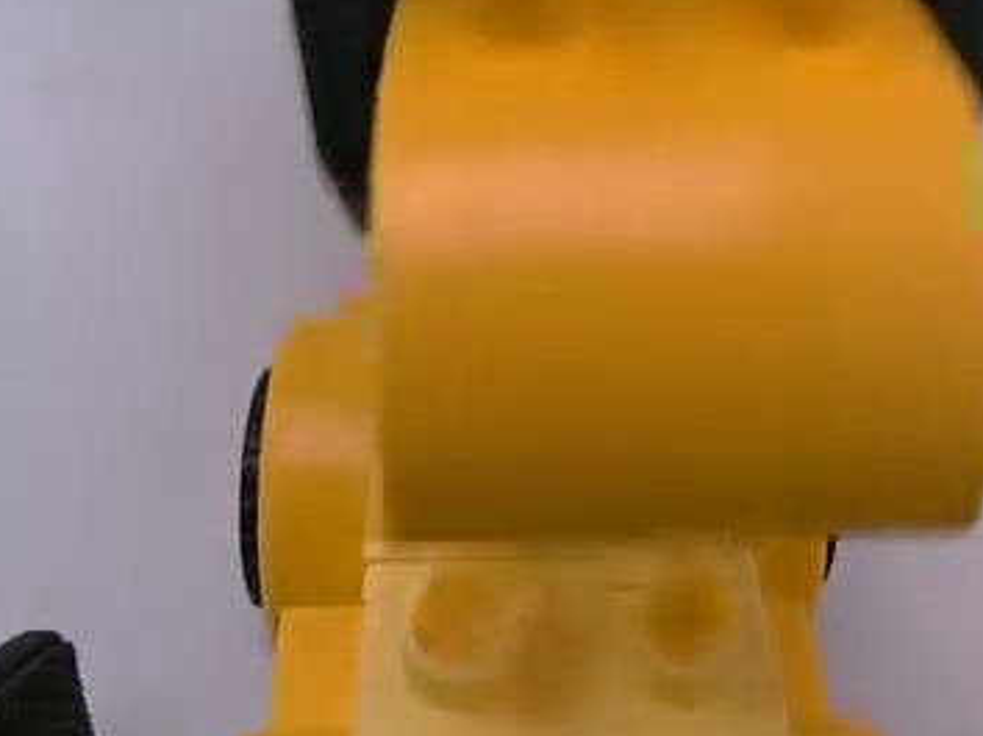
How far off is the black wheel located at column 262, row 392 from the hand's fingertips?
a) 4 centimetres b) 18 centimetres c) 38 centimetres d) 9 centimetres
a)
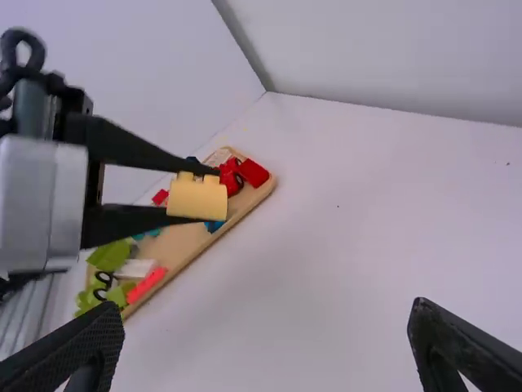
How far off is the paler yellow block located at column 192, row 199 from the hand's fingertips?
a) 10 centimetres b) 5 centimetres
a)
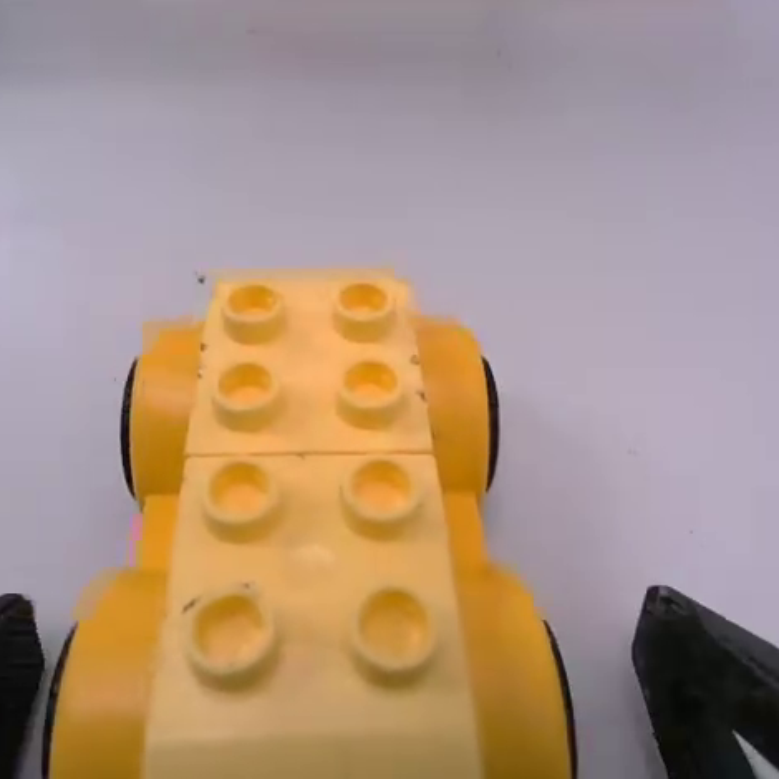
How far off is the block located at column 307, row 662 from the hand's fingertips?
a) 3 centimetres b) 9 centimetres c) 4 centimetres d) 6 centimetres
a)
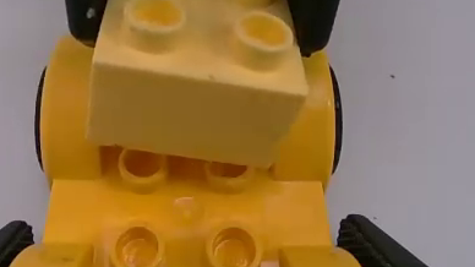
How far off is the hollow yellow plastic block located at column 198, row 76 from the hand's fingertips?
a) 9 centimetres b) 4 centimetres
b)
